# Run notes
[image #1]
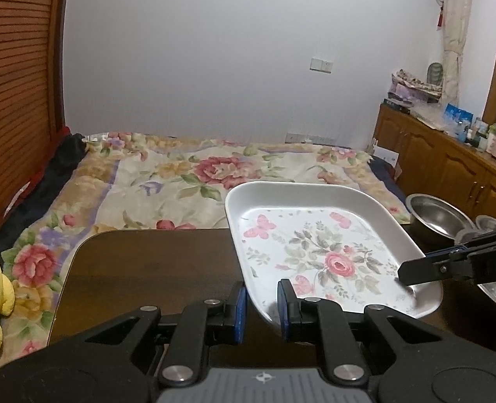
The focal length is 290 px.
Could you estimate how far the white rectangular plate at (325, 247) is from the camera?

about 21.1 centimeters

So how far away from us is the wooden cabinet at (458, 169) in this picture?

about 136.2 centimeters

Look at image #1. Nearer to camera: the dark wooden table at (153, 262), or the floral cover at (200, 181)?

the dark wooden table

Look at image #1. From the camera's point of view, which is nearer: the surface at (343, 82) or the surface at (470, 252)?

the surface at (470, 252)

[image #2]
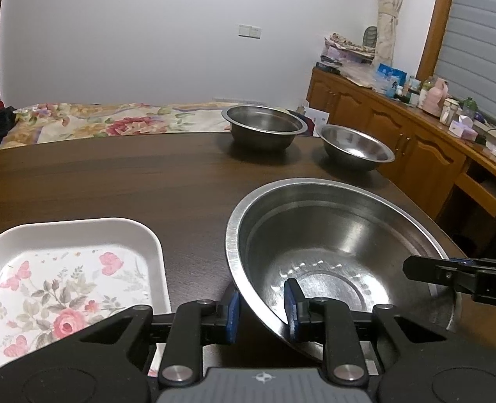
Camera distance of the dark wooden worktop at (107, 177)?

about 31.4 centimeters

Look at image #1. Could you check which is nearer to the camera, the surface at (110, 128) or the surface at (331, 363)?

the surface at (331, 363)

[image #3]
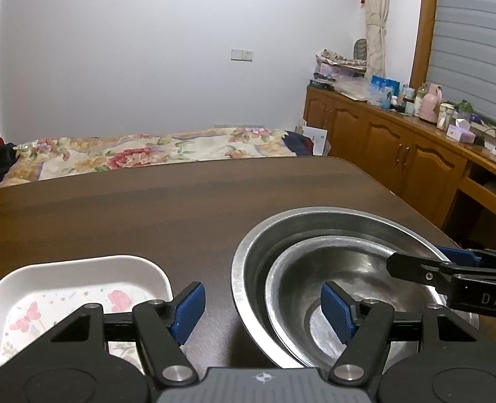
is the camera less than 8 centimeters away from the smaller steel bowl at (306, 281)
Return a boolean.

false

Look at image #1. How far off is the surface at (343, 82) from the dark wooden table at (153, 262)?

about 216.5 centimeters

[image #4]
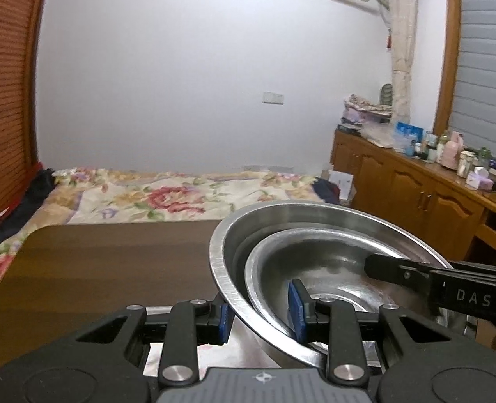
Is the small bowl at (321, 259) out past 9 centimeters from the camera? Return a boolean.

true

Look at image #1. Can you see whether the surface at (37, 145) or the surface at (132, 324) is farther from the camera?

the surface at (37, 145)

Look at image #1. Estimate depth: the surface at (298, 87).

about 201.5 centimeters

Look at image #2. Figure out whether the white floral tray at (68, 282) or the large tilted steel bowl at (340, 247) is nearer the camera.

the white floral tray

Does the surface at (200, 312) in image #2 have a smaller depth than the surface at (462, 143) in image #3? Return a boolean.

true

